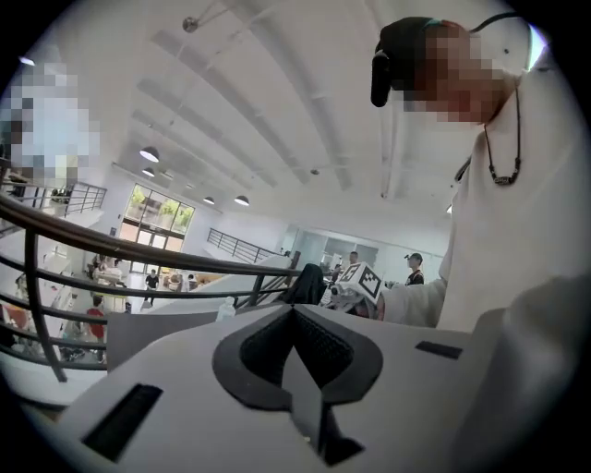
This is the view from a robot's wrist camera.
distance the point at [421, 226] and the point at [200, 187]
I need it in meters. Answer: 7.17 meters
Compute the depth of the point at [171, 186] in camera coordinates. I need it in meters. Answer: 4.22 meters
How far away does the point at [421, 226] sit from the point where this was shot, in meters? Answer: 2.36 meters
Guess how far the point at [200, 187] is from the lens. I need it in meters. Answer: 4.89 meters
